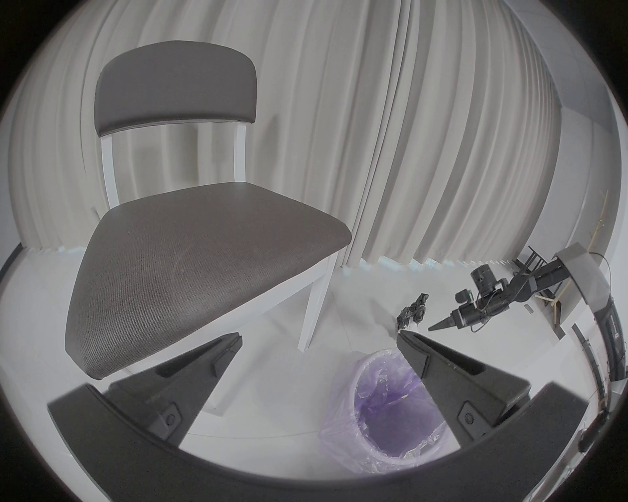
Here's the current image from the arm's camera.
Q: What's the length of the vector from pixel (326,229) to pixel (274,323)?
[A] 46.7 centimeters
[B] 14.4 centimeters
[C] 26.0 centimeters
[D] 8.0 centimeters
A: A
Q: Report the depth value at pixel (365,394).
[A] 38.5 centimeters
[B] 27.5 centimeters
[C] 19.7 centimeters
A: B
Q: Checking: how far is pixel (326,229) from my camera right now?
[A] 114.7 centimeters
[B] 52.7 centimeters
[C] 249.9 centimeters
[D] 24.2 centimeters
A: D
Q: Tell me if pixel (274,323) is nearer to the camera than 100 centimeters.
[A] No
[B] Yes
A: B
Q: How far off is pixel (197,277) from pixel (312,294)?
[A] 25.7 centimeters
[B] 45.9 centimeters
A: A
